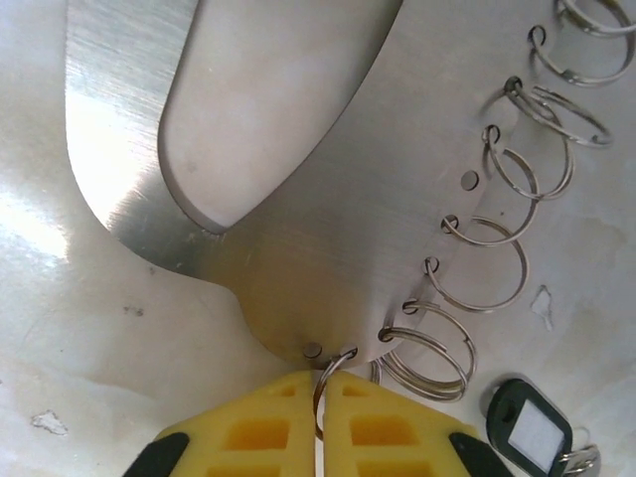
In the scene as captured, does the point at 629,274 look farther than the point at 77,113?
Yes

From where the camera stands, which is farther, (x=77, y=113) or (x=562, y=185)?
(x=562, y=185)

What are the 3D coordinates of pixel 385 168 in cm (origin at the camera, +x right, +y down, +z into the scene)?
(1.4, -1.5, 8.0)

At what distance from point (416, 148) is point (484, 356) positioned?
6.5cm

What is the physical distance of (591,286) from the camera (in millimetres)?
113

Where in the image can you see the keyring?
[431, 265]

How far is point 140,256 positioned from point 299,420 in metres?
0.042

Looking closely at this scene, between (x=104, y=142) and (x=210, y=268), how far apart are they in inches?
1.16

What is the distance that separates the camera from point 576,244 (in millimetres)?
106

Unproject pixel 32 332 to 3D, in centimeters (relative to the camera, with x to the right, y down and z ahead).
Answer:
(-5.5, 1.7, 7.4)

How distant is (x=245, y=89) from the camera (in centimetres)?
7.0

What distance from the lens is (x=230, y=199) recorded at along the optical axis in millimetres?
76

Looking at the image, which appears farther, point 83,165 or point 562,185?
point 562,185

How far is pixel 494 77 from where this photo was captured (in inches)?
3.18

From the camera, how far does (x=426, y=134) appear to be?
0.080 meters

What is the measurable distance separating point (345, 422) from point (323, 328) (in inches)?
0.97

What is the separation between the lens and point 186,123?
6.9 cm

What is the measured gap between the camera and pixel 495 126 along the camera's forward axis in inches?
3.32
